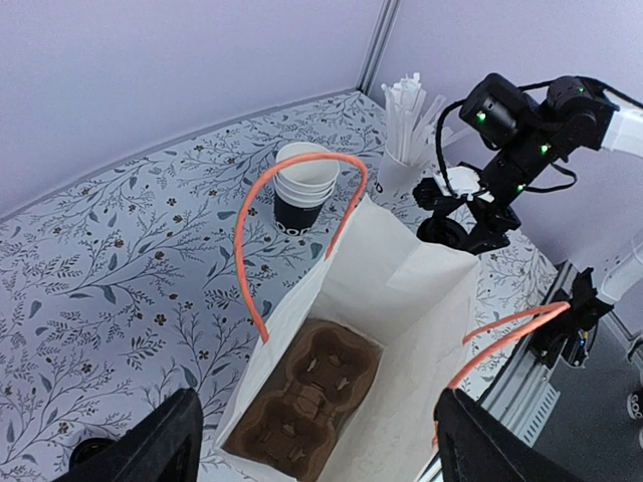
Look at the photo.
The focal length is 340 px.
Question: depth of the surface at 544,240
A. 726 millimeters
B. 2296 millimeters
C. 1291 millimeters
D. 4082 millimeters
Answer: A.

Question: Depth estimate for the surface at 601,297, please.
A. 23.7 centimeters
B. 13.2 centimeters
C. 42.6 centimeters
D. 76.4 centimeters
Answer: C.

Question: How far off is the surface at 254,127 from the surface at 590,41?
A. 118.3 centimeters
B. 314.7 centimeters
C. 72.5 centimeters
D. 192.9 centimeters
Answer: C.

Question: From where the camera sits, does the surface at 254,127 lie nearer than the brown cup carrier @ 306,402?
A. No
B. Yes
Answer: A.

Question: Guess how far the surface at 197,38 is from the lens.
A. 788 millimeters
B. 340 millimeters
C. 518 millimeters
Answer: C.

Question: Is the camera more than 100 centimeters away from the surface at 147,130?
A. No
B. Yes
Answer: A.

